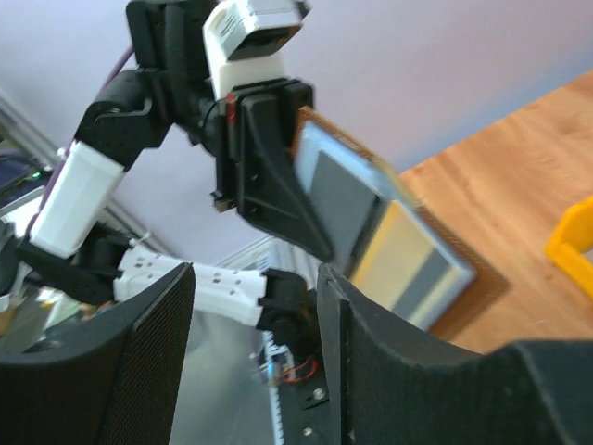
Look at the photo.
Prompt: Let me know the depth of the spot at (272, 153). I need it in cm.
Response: 27.0 cm.

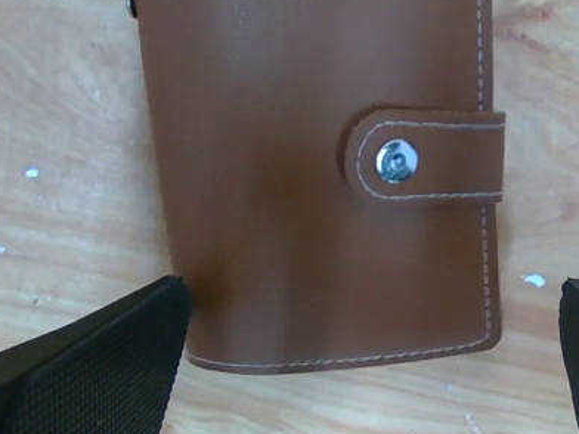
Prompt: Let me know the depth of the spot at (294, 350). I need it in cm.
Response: 14.6 cm.

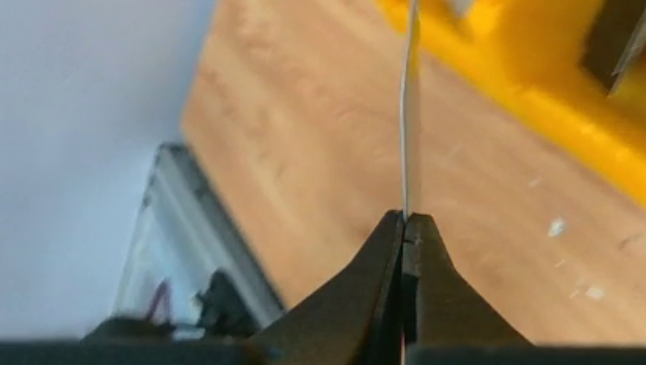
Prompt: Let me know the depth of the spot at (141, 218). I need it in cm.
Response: 86.7 cm.

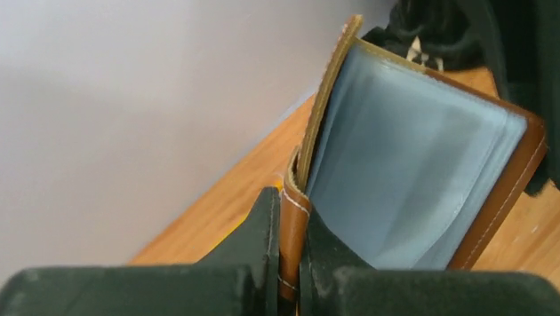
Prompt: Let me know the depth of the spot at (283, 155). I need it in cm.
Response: 80.1 cm.

